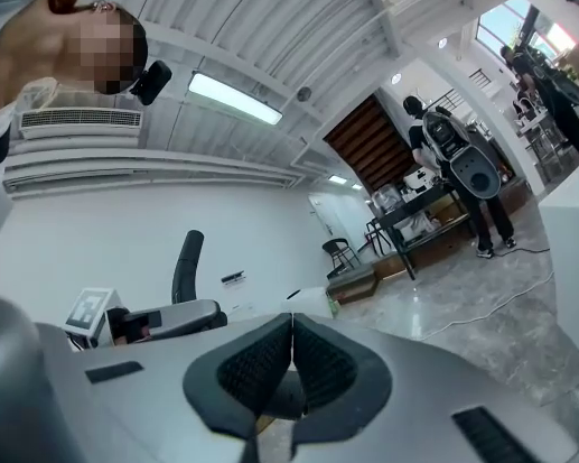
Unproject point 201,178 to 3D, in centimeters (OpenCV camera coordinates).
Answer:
(-125.3, -74.1, 218.8)

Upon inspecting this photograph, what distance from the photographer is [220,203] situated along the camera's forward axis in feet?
7.79

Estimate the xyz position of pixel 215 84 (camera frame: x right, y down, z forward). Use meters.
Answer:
(-0.671, -1.316, 1.168)

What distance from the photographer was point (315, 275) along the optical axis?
9.781 feet

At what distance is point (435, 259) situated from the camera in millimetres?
1808

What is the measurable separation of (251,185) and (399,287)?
283.1cm

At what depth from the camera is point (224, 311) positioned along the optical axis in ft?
5.56

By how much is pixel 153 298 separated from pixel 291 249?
2.11 m

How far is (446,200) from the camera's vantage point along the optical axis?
1724mm

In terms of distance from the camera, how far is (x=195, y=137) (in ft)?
6.28

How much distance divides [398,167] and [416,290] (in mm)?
3057

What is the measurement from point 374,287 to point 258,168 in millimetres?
2531

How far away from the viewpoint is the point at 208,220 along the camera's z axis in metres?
2.12

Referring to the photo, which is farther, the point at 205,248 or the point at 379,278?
the point at 379,278

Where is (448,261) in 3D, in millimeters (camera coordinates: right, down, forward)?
(1820, 355, 1498)

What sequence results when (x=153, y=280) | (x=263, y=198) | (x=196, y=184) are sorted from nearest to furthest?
(x=153, y=280) < (x=196, y=184) < (x=263, y=198)

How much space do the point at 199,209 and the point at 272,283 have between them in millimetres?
1412

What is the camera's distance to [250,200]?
282.8cm

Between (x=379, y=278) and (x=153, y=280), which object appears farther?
(x=379, y=278)

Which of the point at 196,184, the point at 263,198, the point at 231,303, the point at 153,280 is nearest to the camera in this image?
the point at 153,280

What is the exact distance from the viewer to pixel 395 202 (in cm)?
292.8

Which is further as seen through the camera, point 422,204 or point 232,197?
point 232,197

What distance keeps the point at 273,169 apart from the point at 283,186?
2.669ft
